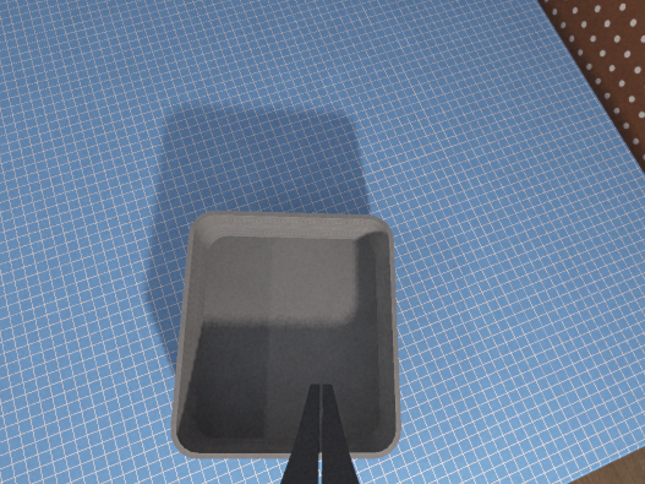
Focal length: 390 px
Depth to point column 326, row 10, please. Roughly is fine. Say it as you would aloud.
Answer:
thirty-nine centimetres
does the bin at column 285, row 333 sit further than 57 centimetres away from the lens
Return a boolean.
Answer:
false
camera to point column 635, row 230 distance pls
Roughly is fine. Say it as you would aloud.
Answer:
thirty-four centimetres
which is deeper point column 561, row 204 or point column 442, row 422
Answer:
point column 561, row 204
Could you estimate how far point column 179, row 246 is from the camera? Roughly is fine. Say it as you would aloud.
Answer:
thirty-one centimetres
